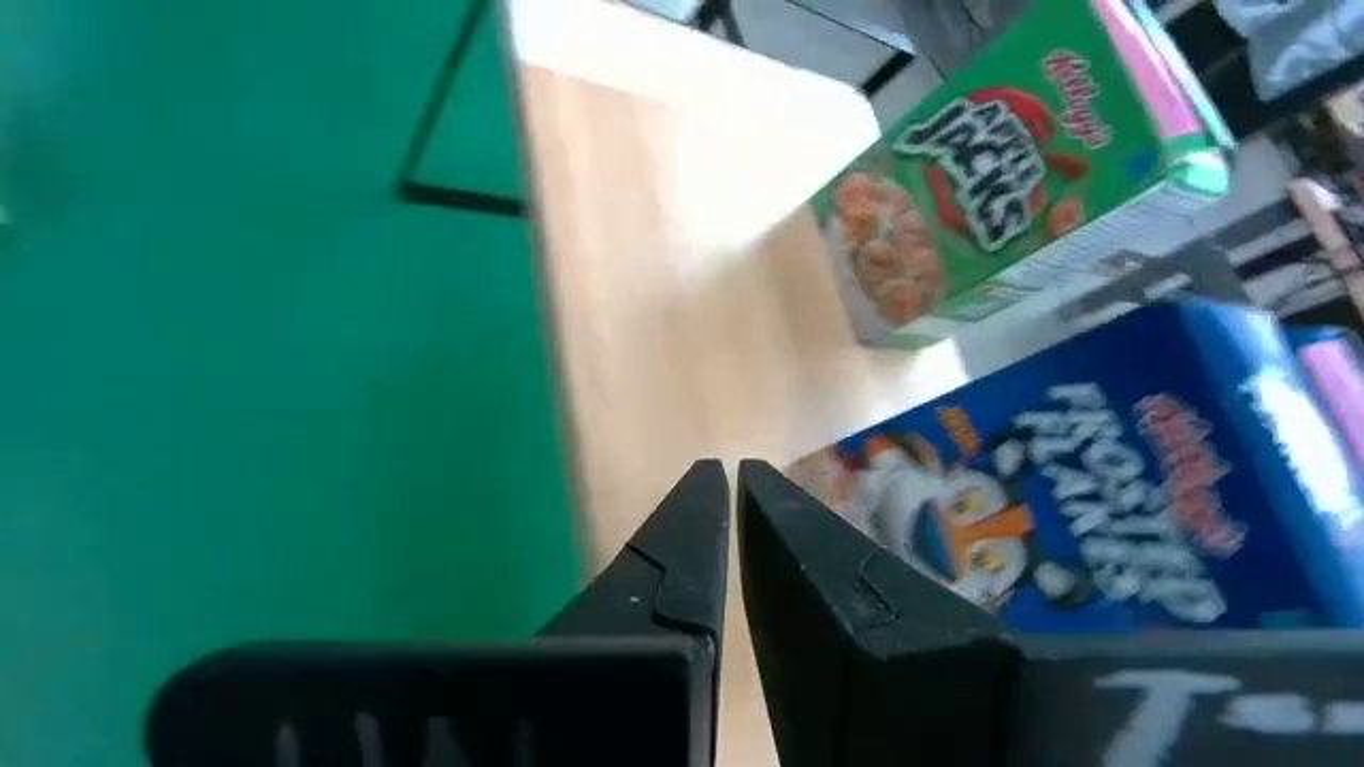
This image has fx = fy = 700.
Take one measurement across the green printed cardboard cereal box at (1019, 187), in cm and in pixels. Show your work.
Real size ~ 7.9 cm
Opposite edges: (961, 71), (1065, 279)
Size in pixels = sqrt((1065 - 961)**2 + (279 - 71)**2) = 233 px
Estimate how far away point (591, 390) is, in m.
0.199
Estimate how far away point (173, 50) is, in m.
0.323
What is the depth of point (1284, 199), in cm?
229.0
